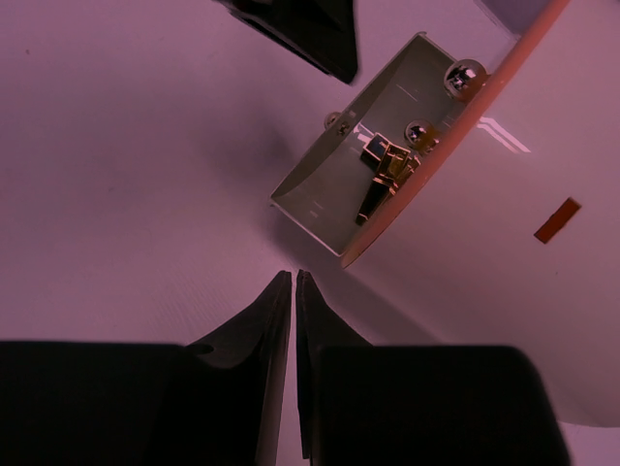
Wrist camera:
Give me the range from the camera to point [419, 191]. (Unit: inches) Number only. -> 7
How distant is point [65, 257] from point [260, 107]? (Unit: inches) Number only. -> 10
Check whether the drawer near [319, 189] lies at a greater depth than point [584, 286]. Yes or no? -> yes
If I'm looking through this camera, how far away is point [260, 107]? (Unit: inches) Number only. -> 17
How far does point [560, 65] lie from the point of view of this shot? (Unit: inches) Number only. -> 7
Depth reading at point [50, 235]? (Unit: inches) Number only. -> 16
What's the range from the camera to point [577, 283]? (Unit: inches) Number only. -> 7
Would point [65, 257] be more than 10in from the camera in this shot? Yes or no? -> yes
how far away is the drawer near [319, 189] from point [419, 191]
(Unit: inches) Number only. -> 8
